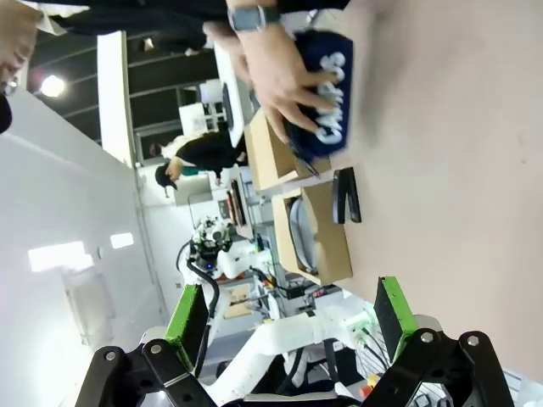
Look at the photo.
estimated depth of the point at [109, 73]: 4.71 m
the point at [124, 156] observed depth: 5.01 m
viewer distance to the point at [456, 297]: 0.38 m
the point at [148, 283] depth (from camera): 5.01 m
depth of the point at [203, 207]: 5.94 m
the point at [456, 297] to the point at [124, 156] dist: 5.55 m
additional distance the point at [131, 231] beyond the point at [337, 178]: 4.15 m
